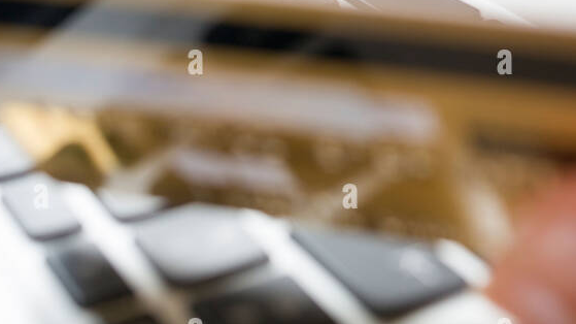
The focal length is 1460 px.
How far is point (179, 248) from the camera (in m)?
0.197
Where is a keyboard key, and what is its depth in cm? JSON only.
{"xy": [381, 269], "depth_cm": 19.3}
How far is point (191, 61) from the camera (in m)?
0.186
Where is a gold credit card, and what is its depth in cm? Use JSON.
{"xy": [285, 99], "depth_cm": 18.2}
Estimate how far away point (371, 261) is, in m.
0.194
